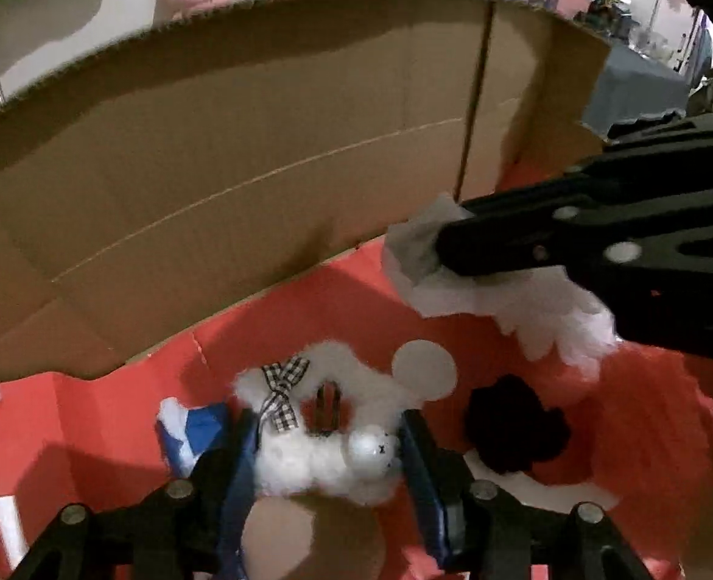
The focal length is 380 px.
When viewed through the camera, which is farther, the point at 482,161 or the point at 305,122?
the point at 482,161

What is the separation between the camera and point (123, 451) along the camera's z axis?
135mm

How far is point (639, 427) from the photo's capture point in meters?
0.11

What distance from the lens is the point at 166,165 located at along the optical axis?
111 millimetres

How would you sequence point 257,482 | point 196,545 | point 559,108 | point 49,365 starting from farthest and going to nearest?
point 559,108
point 49,365
point 257,482
point 196,545

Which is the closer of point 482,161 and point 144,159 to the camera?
point 144,159

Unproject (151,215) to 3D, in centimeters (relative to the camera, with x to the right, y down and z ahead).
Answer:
(-7.4, -2.9, 12.1)

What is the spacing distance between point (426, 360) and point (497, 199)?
0.09m

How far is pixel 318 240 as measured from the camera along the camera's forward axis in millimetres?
187

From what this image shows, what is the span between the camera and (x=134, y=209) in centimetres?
11.4

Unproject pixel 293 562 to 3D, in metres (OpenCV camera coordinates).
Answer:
(-0.021, 0.097, 0.107)

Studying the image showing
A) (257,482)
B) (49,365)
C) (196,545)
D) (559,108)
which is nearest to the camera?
(196,545)

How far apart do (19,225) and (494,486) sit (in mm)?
159

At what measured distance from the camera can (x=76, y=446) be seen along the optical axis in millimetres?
118

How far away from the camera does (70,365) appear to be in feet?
0.45

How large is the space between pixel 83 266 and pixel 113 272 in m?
0.01

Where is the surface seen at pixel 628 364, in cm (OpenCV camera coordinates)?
(11.2, 2.7, 12.1)

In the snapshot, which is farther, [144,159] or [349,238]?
[349,238]

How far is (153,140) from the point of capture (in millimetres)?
101

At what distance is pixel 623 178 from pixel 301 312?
6.00 inches

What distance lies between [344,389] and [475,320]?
9.7 centimetres

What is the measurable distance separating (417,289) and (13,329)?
162 mm

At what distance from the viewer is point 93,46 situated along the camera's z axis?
2.73 inches
